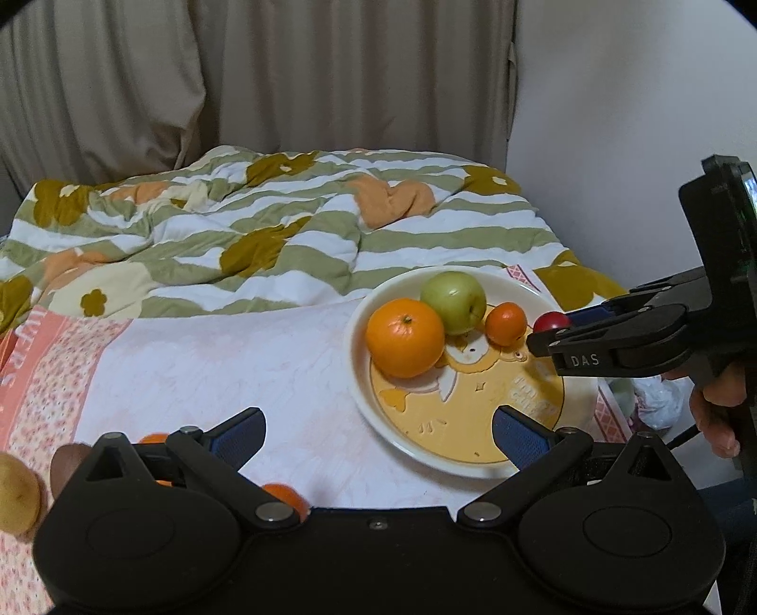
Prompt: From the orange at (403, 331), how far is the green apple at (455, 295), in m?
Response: 0.058

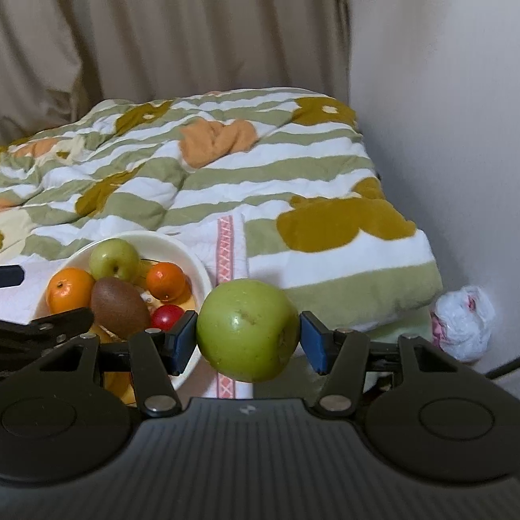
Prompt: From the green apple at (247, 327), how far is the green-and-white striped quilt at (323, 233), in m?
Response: 0.355

